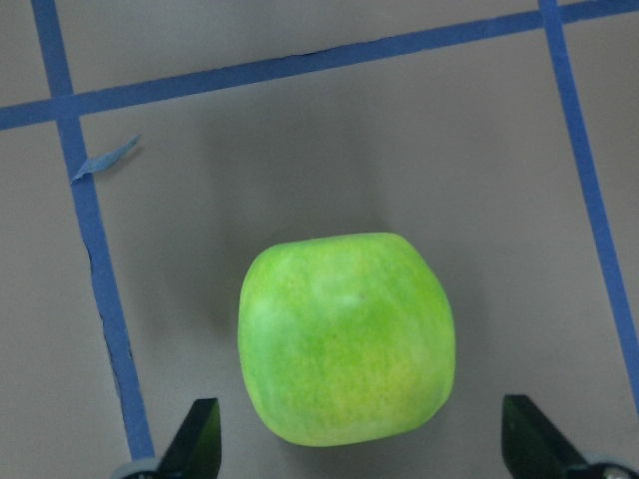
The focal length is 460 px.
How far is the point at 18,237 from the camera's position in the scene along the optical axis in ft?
0.660

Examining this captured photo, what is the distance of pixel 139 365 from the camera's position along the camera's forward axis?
205mm

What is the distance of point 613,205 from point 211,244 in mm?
200

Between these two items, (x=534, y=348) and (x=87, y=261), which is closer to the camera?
(x=87, y=261)

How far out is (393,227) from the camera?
0.220 m

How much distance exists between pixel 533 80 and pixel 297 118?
0.120 metres

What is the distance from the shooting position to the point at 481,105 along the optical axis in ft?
0.745

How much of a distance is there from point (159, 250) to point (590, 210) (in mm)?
210

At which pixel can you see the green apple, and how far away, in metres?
[347,338], 0.162 metres

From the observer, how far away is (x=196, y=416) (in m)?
0.133

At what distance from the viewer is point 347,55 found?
0.220 meters

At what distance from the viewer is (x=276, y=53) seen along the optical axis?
217mm

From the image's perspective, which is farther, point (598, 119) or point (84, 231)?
point (598, 119)

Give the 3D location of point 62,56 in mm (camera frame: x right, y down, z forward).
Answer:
(-116, -83, 206)

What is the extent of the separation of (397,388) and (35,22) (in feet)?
0.719

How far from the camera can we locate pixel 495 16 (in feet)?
0.753

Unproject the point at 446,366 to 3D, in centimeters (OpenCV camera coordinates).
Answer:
(4.7, 4.8, 17.6)

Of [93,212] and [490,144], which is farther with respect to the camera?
[490,144]
